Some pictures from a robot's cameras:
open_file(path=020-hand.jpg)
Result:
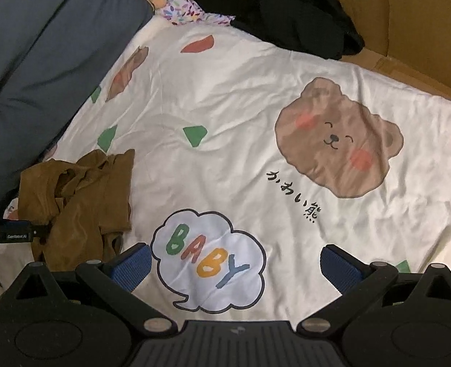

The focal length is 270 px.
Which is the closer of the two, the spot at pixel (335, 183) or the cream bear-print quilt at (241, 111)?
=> Looking at the spot at pixel (335, 183) and the cream bear-print quilt at (241, 111), what sits nearer the lens is the spot at pixel (335, 183).
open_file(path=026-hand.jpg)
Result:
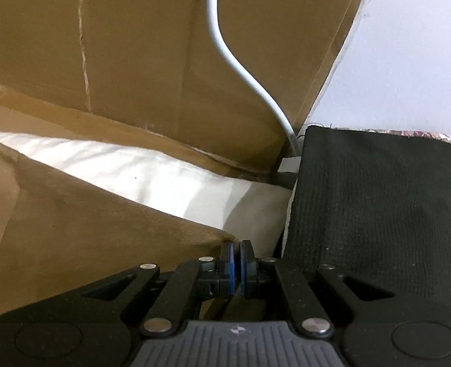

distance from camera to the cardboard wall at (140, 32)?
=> Relative to the camera, the cardboard wall at (140, 32) sits at a depth of 0.195 metres.
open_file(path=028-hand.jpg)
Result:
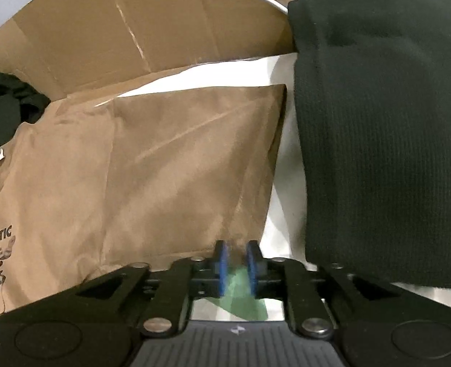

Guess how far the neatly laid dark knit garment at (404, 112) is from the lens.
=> The camera is separated from the neatly laid dark knit garment at (404, 112) by 0.120 metres.
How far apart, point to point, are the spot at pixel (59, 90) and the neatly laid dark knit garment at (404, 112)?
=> The distance from the spot at pixel (59, 90) to the neatly laid dark knit garment at (404, 112) is 0.569 metres.
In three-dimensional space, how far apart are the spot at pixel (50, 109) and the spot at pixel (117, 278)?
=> The spot at pixel (50, 109) and the spot at pixel (117, 278) are 0.535 metres apart.
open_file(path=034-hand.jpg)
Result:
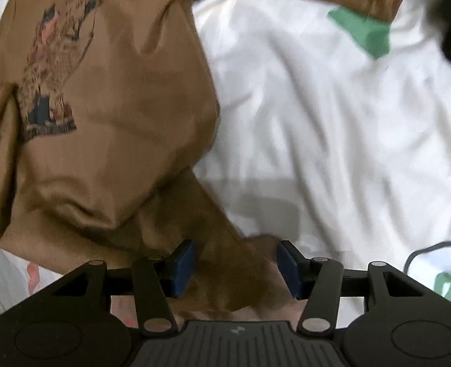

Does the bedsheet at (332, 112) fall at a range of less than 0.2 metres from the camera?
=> yes
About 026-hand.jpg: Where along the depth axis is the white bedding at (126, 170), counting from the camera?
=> The z-distance from the camera to the white bedding at (126, 170) is 0.218 metres.
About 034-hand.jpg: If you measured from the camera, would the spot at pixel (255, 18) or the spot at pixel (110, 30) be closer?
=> Checking the spot at pixel (255, 18) against the spot at pixel (110, 30), the one with less depth is the spot at pixel (255, 18).
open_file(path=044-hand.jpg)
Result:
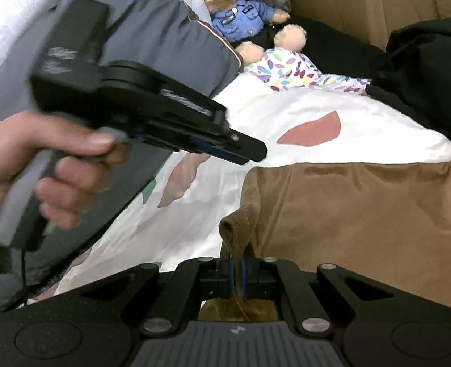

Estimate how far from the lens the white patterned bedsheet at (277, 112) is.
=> The depth of the white patterned bedsheet at (277, 112) is 0.350 metres.
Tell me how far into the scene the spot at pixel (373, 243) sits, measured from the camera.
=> The photo places the spot at pixel (373, 243) at a depth of 0.196 metres.
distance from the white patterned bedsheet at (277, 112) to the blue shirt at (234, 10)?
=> A string stretched from the white patterned bedsheet at (277, 112) to the blue shirt at (234, 10) would measure 0.304 metres.
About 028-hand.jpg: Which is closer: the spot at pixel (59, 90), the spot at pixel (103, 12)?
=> Between the spot at pixel (59, 90) and the spot at pixel (103, 12), the one closer to the camera is the spot at pixel (103, 12).
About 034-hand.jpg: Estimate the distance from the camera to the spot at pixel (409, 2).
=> The depth of the spot at pixel (409, 2) is 0.122 metres.
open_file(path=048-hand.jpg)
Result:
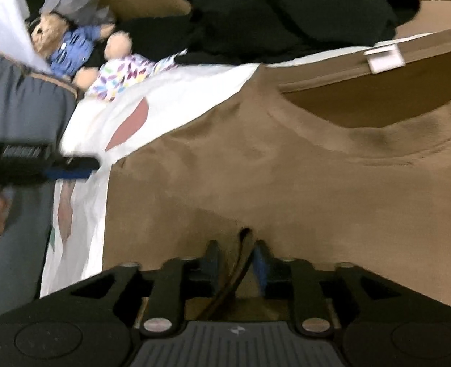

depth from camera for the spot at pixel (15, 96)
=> Measured from the camera, the spot at pixel (15, 96) is 0.361 metres away.
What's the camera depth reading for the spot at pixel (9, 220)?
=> The z-distance from the camera to the spot at pixel (9, 220) is 0.369 metres.
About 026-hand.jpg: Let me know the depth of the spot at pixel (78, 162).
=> The photo places the spot at pixel (78, 162) at a depth of 0.217 metres.
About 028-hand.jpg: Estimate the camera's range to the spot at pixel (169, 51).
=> The spot at pixel (169, 51) lies at roughly 0.363 metres from the camera.
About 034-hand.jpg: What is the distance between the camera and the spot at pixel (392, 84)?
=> The spot at pixel (392, 84) has a depth from the camera of 0.133 metres.
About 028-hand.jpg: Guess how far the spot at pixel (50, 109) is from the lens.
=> The camera depth at the spot at pixel (50, 109) is 0.461 metres.
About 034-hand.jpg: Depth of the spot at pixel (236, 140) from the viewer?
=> The distance between the camera and the spot at pixel (236, 140) comes out to 0.171 metres.
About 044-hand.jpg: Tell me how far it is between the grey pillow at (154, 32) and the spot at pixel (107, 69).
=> The distance separating the grey pillow at (154, 32) and the spot at pixel (107, 69) is roughly 0.320 metres.
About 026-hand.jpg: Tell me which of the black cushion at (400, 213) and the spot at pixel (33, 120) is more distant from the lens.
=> Ranking the black cushion at (400, 213) and the spot at pixel (33, 120) by depth, the farther comes out as the spot at pixel (33, 120).
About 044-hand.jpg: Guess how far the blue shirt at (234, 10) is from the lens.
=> Seen from the camera, the blue shirt at (234, 10) lies at a depth of 0.485 metres.
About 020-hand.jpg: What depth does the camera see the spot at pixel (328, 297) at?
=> Seen from the camera, the spot at pixel (328, 297) lies at a depth of 0.283 metres.
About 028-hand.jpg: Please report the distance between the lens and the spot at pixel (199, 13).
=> The spot at pixel (199, 13) has a depth from the camera of 0.303 metres.
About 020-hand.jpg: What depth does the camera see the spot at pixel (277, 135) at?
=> The estimated depth of the spot at pixel (277, 135) from the camera is 0.421 metres.
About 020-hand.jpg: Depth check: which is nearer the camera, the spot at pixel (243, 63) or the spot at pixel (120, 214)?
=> Of the spot at pixel (243, 63) and the spot at pixel (120, 214), the one in front from the camera's view is the spot at pixel (120, 214).
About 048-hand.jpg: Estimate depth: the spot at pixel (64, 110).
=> Judging by eye, the spot at pixel (64, 110) is 0.402 metres from the camera.
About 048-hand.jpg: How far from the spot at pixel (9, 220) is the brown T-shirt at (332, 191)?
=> The real-world distance between the brown T-shirt at (332, 191) and the spot at pixel (9, 220) is approximately 0.510 metres.
